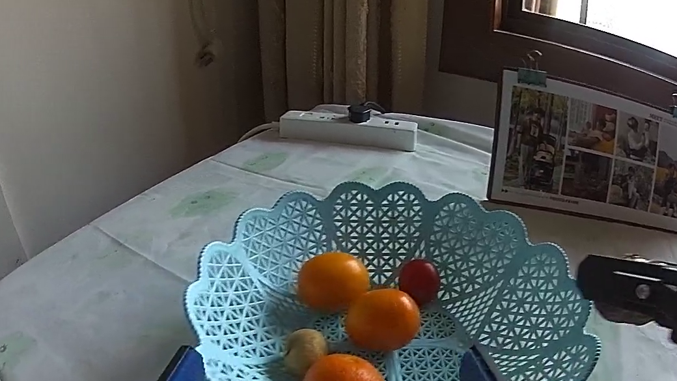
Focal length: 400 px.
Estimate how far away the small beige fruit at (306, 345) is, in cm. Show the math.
True size: about 2.5 cm
Edges: (285, 365), (320, 333)
Size in pixels = sqrt((320 - 285)^2 + (365 - 333)^2) = 47 px
Distance from the camera = focal length * true size / size in pixels = 400 * 2.5 / 47 = 21.3 cm
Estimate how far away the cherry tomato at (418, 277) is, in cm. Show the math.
True size: about 3.0 cm
Edges: (403, 265), (437, 294)
Size in pixels = sqrt((437 - 403)^2 + (294 - 265)^2) = 45 px
Distance from the camera = focal length * true size / size in pixels = 400 * 3.0 / 45 = 26.7 cm
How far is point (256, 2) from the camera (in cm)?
77.0
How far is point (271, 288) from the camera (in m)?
0.25
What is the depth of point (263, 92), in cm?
83.5
